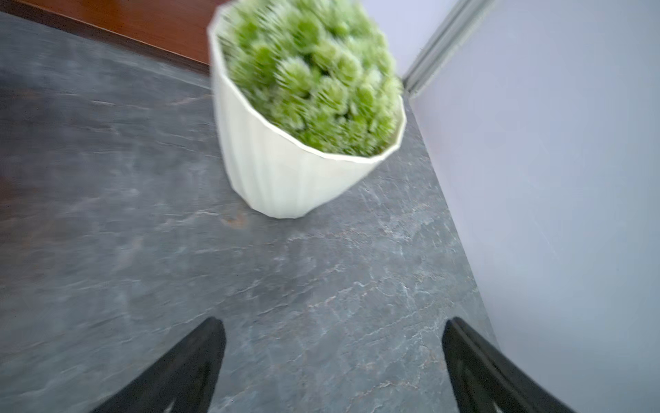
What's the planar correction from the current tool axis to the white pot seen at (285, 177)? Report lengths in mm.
left by 30 mm, then up by 35 mm

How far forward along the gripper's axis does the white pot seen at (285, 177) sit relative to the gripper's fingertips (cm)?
7.7 cm

